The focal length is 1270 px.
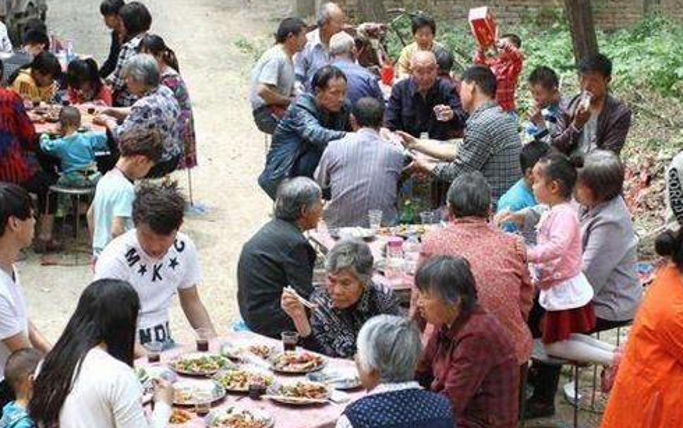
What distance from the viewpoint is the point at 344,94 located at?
31.9ft

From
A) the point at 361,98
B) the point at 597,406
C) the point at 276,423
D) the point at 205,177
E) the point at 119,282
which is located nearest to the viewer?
the point at 119,282

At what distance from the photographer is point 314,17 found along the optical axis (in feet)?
70.8

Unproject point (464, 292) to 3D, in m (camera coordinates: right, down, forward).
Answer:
(0.55, 0.35, 5.66)

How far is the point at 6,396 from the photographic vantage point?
593cm

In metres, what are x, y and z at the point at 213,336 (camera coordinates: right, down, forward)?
(-0.66, 0.64, 6.59)

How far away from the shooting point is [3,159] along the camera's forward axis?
10195mm

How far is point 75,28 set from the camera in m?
20.9

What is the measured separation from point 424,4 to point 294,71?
9.24m

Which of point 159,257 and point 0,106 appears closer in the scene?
point 159,257

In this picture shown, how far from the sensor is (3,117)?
32.9ft

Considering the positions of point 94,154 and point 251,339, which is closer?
point 251,339

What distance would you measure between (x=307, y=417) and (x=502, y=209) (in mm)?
2848

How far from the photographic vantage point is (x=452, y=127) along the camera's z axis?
10505 millimetres

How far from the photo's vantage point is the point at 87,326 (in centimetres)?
463

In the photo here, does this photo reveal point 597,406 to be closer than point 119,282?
No

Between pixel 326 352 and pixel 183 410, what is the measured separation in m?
1.06

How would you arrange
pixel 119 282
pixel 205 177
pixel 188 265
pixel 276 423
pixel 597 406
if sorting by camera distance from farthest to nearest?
pixel 205 177, pixel 597 406, pixel 188 265, pixel 276 423, pixel 119 282

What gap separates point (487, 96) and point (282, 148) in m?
1.78

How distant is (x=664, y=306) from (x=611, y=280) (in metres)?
1.50

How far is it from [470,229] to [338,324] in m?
0.88

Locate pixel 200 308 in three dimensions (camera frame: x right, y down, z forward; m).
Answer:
(-0.75, 0.50, 6.77)

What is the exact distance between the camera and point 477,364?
5.64m
